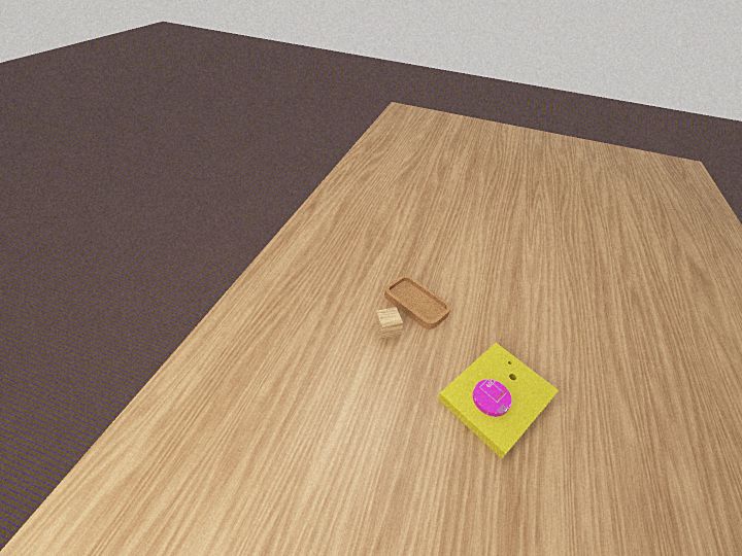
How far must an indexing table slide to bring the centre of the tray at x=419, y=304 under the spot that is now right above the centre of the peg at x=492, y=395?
191 mm
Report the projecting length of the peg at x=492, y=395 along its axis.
9 mm
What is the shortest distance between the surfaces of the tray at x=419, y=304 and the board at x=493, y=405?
81 mm
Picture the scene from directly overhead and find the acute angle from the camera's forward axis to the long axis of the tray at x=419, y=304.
48 degrees
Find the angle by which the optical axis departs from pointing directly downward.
46 degrees
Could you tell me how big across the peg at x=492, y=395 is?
47 mm
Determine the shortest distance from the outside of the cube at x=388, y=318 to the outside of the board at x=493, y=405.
103 mm
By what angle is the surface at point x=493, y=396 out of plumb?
90 degrees
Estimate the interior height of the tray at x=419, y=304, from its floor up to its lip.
8 mm
